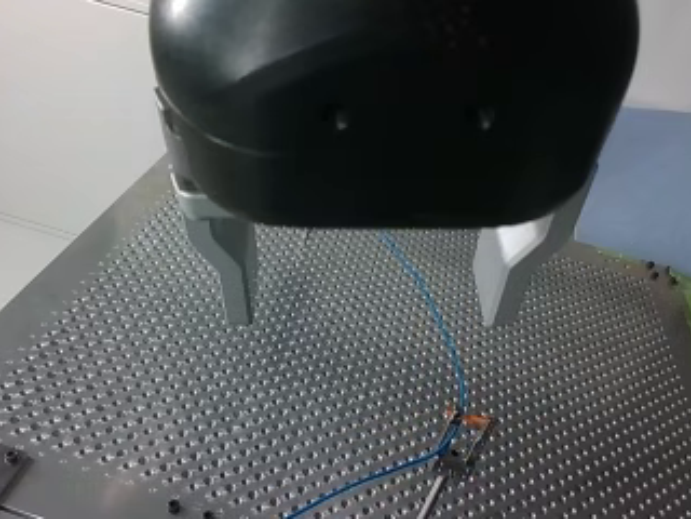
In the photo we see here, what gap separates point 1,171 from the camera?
182.4 centimetres

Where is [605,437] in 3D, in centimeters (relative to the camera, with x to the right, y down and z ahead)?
(28.1, 19.3, 71.7)

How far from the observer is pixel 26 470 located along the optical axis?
529 millimetres

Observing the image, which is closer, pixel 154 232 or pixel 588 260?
pixel 154 232

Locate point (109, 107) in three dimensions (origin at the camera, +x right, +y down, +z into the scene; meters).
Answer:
(-0.594, -0.382, 1.645)

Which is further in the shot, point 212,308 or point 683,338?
point 683,338

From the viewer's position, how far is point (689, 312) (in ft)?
3.19

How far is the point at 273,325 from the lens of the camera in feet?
2.45

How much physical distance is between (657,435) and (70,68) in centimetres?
149.7

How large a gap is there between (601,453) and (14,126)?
64.75 inches

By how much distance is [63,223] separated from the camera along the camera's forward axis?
6.168 ft

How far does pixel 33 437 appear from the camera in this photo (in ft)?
1.82

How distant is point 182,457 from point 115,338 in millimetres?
166

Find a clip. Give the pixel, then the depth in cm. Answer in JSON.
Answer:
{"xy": [473, 422], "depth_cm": 47.8}

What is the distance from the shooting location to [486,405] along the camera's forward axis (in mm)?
717

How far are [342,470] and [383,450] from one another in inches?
2.00

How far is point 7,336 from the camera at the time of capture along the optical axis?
2.112 ft

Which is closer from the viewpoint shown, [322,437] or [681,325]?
[322,437]
